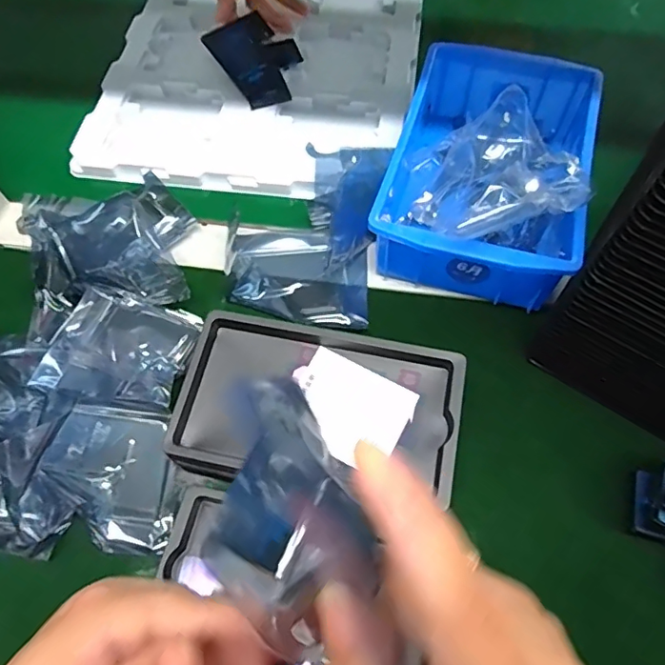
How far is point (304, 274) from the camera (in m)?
0.39
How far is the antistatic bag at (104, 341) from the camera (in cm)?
35.6
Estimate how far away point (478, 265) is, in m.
0.36
